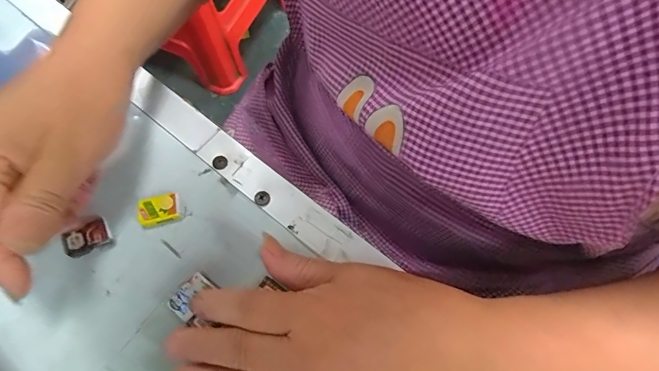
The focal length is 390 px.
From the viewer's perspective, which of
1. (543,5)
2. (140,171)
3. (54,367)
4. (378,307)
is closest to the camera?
(543,5)

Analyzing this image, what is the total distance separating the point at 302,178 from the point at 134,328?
0.157 meters

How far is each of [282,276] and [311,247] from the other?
0.037m

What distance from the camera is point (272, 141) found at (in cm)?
33.5

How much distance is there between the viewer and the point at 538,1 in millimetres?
139

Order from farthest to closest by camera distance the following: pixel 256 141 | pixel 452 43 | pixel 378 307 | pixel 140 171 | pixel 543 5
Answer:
1. pixel 256 141
2. pixel 140 171
3. pixel 378 307
4. pixel 452 43
5. pixel 543 5

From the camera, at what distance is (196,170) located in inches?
10.34

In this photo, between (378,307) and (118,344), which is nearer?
(378,307)

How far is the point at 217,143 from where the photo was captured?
0.268 meters

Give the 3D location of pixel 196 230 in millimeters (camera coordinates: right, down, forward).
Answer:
(-84, 28, 248)

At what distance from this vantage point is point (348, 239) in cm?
24.0

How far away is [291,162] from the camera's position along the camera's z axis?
32.5cm

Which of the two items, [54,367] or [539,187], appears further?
[54,367]

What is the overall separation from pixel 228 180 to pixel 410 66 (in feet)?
0.454

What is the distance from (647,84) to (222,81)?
3.222 feet

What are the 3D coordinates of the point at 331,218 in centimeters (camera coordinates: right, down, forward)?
(0.1, 2.1, 24.6)

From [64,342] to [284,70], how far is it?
0.251 meters

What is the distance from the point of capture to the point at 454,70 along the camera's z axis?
16.9 centimetres

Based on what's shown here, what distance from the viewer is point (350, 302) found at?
0.187 m

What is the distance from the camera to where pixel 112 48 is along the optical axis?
21.1 cm

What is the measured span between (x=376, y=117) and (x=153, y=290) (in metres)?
0.166

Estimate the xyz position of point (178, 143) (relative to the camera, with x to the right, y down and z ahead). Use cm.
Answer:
(-10.2, -2.8, 26.7)
